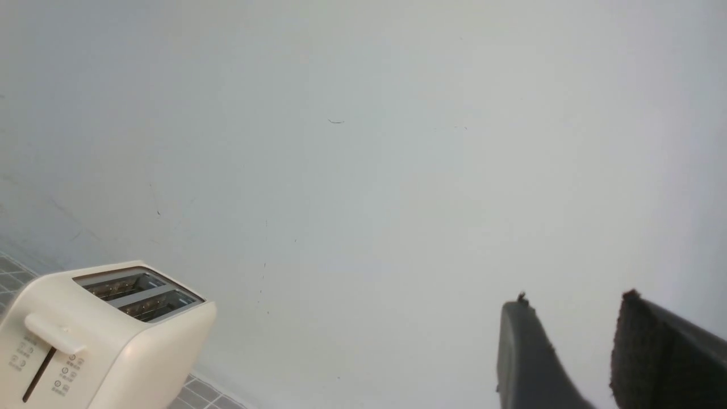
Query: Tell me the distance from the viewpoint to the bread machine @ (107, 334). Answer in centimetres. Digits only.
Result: 45.3
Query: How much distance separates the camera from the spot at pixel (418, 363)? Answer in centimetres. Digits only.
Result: 78.2
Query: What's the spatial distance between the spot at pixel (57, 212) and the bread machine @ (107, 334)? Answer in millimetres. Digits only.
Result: 511
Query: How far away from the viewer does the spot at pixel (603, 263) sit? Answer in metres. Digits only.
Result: 0.748
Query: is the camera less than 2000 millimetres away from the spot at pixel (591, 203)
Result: yes
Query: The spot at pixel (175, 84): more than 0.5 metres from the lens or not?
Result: yes
